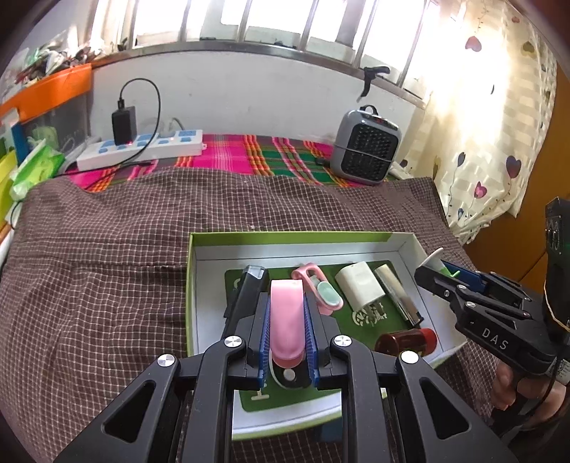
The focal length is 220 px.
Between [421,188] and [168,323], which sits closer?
[168,323]

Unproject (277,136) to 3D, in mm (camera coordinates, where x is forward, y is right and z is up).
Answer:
(494, -16, 259)

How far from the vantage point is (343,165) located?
356 mm

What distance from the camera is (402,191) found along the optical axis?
1.254ft

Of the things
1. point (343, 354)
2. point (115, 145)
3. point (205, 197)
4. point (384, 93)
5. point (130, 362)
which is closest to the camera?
point (343, 354)

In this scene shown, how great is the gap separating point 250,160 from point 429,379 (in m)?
0.376

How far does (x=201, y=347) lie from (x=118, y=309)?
0.080 metres

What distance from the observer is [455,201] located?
439 millimetres

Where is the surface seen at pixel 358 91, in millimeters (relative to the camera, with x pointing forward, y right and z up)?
(422, 181, 369)

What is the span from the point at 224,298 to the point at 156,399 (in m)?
0.123

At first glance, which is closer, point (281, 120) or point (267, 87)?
point (267, 87)

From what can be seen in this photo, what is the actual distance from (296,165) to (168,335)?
0.340 meters

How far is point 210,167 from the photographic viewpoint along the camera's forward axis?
0.316 meters

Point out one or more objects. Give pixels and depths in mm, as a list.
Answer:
- grey heater (365, 145): 330 mm
- white power strip (142, 147): 288 mm
- silver tube (397, 294): 197 mm
- white charger (359, 284): 181 mm
- green-rimmed white box (300, 238): 191 mm
- red-capped bottle (406, 340): 141 mm

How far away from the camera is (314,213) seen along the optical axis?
0.867 feet

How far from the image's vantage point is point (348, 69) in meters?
0.384

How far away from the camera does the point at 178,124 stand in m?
0.369

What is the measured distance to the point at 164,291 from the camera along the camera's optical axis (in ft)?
0.534
